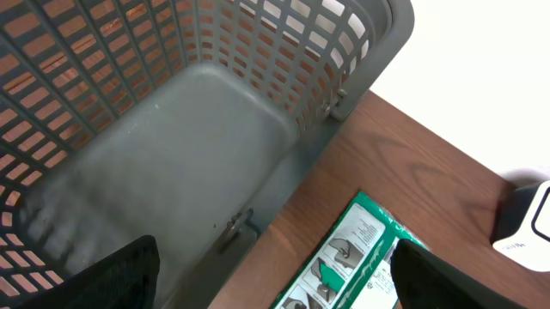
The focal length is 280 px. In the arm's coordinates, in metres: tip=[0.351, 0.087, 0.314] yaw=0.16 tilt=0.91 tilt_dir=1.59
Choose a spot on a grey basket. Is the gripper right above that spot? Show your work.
Grey basket: pixel (249, 67)
Spot straight below the gripper: (232, 278)
Offset right in the image ~ 0.000 m
Offset up in the image ~ 0.313 m
Image right, in the arm's axes = (cos(yaw), sin(yaw)) = (cos(0.16), sin(0.16)) = (0.987, 0.159)
Image up, in the arm's axes = (-sin(yaw), cos(yaw)) = (-0.159, 0.987)
Move = offset right * image right + offset up * image up = 0.000 * (0.987, 0.159) + 0.313 * (-0.159, 0.987) = (-0.050, 0.309) m
Goal = tip + move = (0.351, 0.087) + (-0.050, 0.309) = (0.301, 0.396) m
Distance to move = sqrt((-0.050)**2 + 0.309**2) = 0.313 m
Lined up (within 0.02 m)? 0.313 >= 0.02, so no
